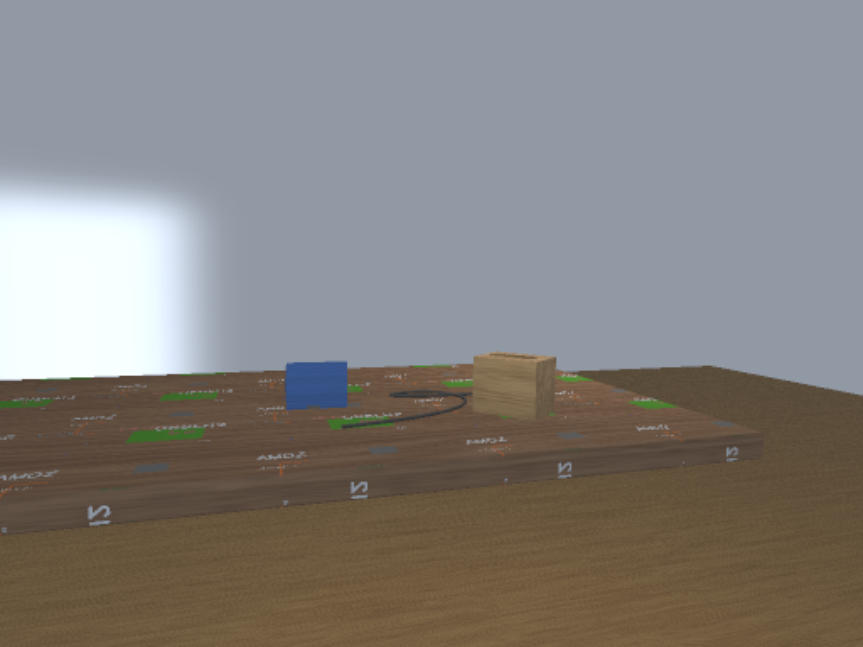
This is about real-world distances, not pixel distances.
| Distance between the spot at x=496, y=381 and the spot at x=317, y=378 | 22.2 cm |
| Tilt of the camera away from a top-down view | 86° |
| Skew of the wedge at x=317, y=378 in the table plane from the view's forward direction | 15° |
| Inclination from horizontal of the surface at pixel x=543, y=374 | 90° |
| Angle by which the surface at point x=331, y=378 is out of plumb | 0° |
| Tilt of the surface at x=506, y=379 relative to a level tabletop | 90° |
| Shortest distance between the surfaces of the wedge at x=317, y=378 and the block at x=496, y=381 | 15.9 cm |
